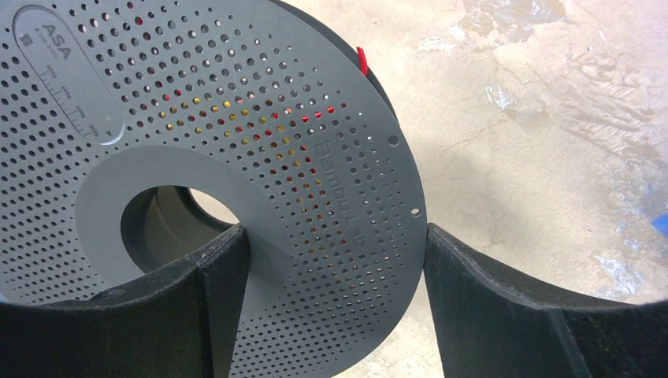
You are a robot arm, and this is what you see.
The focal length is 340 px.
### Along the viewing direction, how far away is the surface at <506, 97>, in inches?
The camera is 11.1 inches from the surface at <506, 97>.

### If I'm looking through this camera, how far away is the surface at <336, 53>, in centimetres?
It's about 10.3 centimetres away.

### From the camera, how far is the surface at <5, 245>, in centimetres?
About 13.2 centimetres from the camera.

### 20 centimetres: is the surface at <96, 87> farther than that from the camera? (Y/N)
N

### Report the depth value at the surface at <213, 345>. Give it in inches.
Roughly 3.9 inches from the viewpoint.

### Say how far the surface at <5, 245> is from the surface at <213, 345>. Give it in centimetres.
That's roughly 10.1 centimetres.

